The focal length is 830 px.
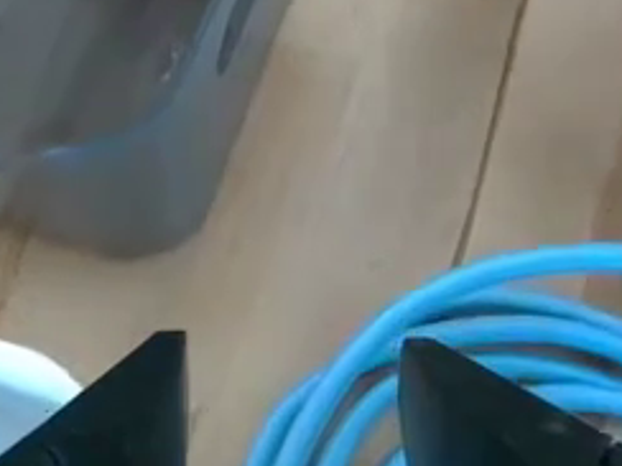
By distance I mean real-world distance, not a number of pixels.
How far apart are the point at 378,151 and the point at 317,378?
0.071 meters

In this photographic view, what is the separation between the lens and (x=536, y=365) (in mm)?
216

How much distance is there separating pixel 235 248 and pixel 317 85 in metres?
0.058

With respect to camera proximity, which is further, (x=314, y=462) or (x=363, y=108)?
(x=363, y=108)

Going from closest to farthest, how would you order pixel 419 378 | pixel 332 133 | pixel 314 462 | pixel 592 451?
pixel 592 451
pixel 419 378
pixel 314 462
pixel 332 133

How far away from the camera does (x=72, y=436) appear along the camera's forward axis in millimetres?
74

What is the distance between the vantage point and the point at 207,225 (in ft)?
0.781

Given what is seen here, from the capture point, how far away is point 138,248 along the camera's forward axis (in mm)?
229

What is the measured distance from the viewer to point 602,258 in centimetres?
21.6

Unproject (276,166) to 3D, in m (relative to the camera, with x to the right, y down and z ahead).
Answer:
(-0.011, -0.020, 0.244)

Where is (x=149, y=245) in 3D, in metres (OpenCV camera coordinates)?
(-0.046, 0.004, 0.228)

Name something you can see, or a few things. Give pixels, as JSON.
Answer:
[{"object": "blue cable", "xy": [613, 401]}]

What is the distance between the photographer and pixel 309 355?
225mm

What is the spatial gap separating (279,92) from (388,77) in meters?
0.034

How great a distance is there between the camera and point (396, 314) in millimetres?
212

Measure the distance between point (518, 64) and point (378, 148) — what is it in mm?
51

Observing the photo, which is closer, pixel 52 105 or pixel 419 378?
pixel 419 378

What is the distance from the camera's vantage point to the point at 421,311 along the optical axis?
0.215 metres
